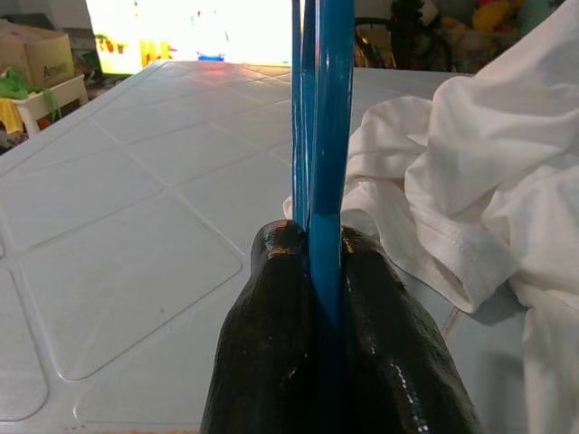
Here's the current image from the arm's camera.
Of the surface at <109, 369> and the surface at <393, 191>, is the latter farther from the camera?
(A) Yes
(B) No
(A)
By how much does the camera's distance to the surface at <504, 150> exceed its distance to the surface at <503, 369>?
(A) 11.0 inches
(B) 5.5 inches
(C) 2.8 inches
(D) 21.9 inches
(C)
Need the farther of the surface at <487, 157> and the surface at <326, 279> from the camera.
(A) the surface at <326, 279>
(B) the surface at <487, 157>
(B)
